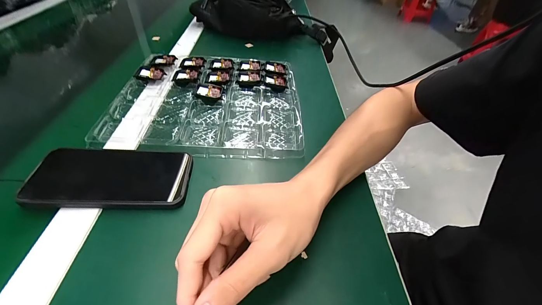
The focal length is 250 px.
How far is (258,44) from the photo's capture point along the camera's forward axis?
2.002 feet

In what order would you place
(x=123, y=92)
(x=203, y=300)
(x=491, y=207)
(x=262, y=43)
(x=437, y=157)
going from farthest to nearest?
(x=437, y=157)
(x=262, y=43)
(x=123, y=92)
(x=491, y=207)
(x=203, y=300)

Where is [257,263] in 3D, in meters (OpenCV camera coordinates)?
(-0.009, 0.077, 0.177)

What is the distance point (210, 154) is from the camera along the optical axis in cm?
32.8

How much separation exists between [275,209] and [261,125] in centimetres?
20.0

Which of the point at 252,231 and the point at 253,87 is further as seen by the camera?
the point at 253,87

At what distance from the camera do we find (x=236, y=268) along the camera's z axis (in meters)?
0.177

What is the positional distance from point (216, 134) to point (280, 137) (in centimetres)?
9.1

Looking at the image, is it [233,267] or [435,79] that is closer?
[233,267]

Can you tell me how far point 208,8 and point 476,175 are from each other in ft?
4.719

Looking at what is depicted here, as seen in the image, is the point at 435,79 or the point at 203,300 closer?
the point at 203,300

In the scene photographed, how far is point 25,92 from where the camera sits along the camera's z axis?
2.380ft

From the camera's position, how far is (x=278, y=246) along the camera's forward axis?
18.4 centimetres

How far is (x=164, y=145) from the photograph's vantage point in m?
0.324

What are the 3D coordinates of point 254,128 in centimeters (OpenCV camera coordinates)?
(-2.4, -3.5, 37.4)

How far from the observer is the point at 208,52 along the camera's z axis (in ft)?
2.160

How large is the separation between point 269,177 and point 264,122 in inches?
3.55

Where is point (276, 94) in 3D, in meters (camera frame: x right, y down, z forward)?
(0.009, -0.101, 0.443)

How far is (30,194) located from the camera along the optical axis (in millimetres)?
252

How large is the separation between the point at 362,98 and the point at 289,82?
154.2 cm

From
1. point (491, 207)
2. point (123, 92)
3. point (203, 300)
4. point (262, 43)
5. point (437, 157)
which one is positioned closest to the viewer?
point (203, 300)

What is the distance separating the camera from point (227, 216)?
179 mm

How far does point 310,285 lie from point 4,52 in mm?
938
